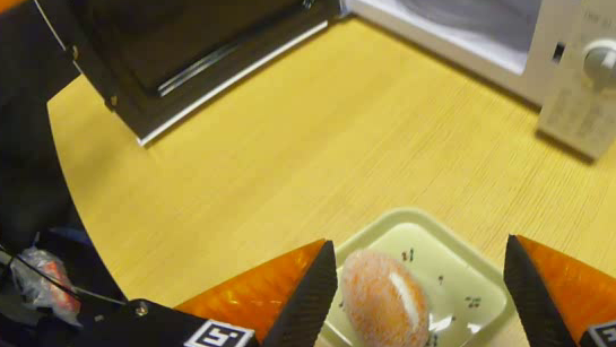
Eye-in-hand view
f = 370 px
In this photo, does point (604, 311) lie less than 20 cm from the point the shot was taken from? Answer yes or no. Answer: yes
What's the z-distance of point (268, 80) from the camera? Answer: 42.4 cm
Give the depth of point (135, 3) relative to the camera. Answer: 28.7 cm
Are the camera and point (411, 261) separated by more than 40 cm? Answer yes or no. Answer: no
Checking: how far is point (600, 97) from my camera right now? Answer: 20.2 cm
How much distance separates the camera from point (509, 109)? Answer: 32.4 cm
